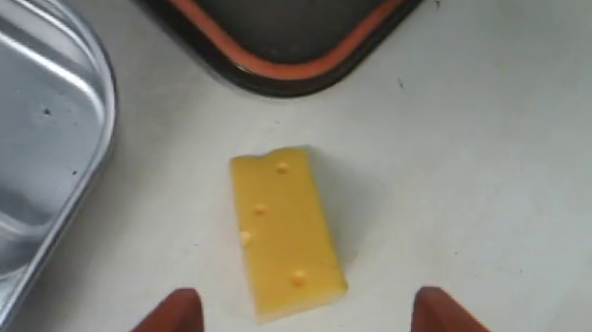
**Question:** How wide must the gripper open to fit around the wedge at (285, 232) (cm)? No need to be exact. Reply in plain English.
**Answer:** The wedge at (285, 232) has a width of 3cm.

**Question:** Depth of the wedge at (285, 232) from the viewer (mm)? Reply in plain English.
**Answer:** The distance from the camera to the wedge at (285, 232) is 192mm.

